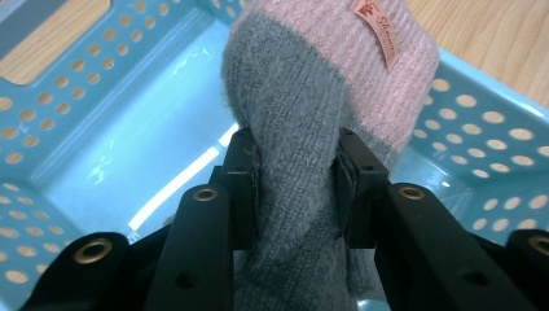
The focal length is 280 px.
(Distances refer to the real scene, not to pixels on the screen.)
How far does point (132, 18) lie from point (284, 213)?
0.194 metres

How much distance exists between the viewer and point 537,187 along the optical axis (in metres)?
0.146

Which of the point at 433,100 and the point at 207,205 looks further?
the point at 433,100

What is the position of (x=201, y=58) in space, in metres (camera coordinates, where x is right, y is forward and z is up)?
(-0.061, 0.232, 0.080)

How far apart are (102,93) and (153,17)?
7.0 cm

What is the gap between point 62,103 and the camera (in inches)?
7.63

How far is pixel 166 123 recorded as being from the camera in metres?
0.217

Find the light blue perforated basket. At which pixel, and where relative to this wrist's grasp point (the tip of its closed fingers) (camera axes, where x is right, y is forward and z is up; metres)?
(97,97), offset (-0.140, 0.106, 0.040)

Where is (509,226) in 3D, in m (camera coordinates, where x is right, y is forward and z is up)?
(0.126, 0.150, -0.038)

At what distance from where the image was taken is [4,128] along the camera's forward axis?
0.173 meters

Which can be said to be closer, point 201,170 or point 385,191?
point 385,191

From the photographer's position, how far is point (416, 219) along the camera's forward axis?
0.208ft

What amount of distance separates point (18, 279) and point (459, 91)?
0.227 meters

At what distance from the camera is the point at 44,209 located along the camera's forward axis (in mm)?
190

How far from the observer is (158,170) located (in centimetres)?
20.7

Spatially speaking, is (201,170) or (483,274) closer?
(483,274)

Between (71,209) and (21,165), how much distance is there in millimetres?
44

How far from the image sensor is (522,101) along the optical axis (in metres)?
0.128
